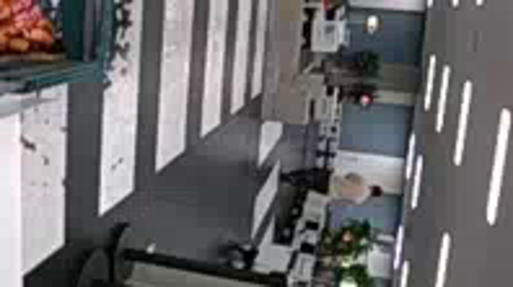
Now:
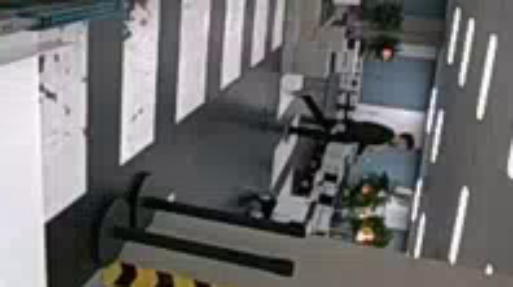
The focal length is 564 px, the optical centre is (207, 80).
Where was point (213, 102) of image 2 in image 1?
[193, 149]
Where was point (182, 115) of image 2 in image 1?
[162, 163]
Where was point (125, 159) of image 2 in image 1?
[104, 210]
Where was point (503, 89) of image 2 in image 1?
[480, 134]
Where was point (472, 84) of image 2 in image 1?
[449, 129]
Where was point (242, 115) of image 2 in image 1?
[222, 163]
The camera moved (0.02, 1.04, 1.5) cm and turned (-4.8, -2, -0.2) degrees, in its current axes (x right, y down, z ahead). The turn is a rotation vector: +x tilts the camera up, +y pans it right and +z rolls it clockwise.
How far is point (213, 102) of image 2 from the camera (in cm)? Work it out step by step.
Match in image 1: (193, 149)
Lens distortion: small
Without the rotation = (193, 149) rotated by (4.8, 2, 0.2) degrees = (213, 101)
Parallax in y = 101 - 102 = -1 px, too small to triangulate
Depth by eye ≈ 418.3 cm
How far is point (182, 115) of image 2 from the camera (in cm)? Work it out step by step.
Match in image 1: (162, 163)
Lens distortion: small
Without the rotation = (162, 163) rotated by (4.8, 2, 0.2) degrees = (182, 115)
Parallax in x = 182 - 182 = 0 px, too small to triangulate
Depth by eye ≈ 350.8 cm
